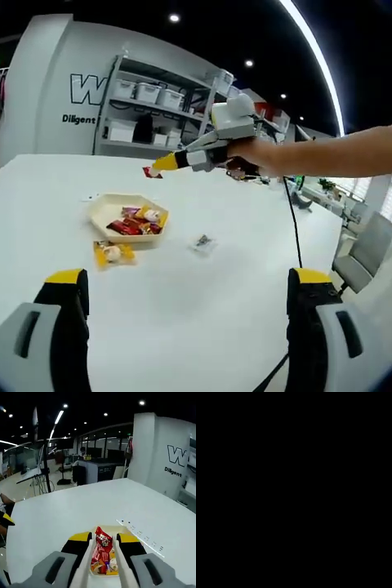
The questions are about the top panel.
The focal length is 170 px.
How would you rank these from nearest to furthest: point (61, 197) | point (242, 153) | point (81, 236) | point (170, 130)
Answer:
point (242, 153) → point (81, 236) → point (61, 197) → point (170, 130)

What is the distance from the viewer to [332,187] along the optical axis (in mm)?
3078

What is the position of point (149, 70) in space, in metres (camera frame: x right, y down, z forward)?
(-0.640, -1.797, 1.933)

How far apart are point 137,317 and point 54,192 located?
46.8 cm

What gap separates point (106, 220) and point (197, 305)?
0.291 meters

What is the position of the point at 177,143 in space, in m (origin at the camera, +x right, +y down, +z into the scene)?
(-0.296, -0.859, 2.720)

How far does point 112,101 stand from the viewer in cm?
202.6

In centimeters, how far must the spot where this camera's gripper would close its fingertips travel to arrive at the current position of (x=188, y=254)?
26.7

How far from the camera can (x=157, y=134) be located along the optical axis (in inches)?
98.69

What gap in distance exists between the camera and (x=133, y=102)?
1820 millimetres

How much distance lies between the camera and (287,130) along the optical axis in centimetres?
501.5

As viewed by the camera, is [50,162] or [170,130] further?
[170,130]

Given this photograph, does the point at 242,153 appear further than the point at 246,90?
No

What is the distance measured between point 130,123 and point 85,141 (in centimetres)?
78.8

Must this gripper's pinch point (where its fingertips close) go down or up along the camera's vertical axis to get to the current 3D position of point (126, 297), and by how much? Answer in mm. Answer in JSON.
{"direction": "down", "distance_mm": 112}

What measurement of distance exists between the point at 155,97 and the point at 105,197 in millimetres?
2024

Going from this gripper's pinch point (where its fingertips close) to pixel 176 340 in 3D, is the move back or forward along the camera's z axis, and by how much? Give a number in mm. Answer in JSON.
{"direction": "forward", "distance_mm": 55}

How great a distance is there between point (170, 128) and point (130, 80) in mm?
1057

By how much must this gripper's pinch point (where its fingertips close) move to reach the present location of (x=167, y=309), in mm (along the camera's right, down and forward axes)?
(-37, 129, 105)

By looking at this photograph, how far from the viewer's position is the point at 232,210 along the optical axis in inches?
27.56

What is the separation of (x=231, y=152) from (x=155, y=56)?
3000 mm

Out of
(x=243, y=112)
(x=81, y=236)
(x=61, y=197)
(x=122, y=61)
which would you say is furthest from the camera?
(x=122, y=61)

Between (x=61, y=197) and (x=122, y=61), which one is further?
(x=122, y=61)

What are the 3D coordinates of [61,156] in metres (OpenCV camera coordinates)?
(-0.779, -0.232, 0.763)

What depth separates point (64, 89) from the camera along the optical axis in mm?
1582

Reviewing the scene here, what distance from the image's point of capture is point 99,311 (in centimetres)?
18.2

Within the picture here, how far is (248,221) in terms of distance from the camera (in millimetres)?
641
